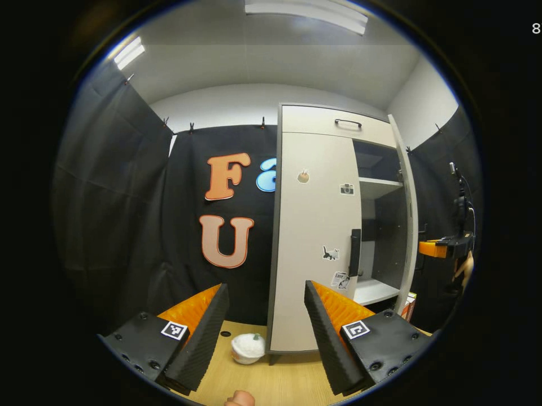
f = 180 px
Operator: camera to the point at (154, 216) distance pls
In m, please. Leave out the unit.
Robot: 0.835
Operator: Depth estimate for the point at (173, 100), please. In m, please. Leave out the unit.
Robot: 1.972
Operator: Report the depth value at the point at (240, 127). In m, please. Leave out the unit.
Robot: 1.142
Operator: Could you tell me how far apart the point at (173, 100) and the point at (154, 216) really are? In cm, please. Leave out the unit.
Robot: 231.4
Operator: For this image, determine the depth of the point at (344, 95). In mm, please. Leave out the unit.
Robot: 2254
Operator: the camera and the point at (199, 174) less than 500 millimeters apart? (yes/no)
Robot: No.
